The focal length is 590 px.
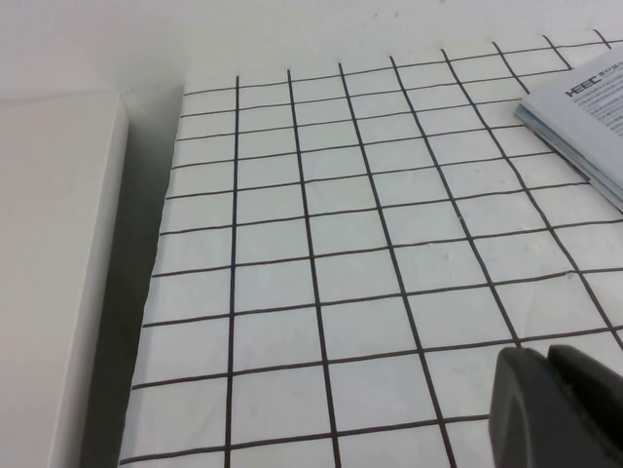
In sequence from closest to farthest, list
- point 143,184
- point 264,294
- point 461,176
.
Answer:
point 264,294
point 461,176
point 143,184

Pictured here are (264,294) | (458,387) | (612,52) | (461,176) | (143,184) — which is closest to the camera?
(458,387)

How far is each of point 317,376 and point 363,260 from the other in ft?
0.287

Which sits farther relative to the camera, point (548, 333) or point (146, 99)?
point (146, 99)

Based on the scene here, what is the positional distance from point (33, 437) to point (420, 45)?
464mm

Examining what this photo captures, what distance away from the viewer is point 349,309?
12.94 inches

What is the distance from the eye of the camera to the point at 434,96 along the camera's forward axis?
1.654 feet

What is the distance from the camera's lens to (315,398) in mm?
287

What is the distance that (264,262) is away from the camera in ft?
1.190

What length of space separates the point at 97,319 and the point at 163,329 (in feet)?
0.181

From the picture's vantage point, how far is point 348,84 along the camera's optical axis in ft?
1.748

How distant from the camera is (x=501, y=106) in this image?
1.579 feet

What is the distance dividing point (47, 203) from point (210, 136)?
0.134m

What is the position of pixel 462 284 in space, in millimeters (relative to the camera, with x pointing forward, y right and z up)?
(336, 89, -24)

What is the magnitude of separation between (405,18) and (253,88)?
15.5cm

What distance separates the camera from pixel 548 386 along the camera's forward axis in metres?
0.093

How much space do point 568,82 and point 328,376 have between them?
1.129ft

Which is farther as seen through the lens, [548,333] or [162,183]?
[162,183]

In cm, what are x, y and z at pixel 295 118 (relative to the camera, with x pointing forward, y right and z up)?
(49.2, -1.0, 10.3)

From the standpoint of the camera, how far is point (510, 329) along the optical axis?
310mm

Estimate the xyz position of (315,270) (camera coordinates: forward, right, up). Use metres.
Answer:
(0.354, 0.005, -0.017)

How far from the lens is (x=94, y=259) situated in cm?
38.5

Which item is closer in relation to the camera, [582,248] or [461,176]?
[582,248]
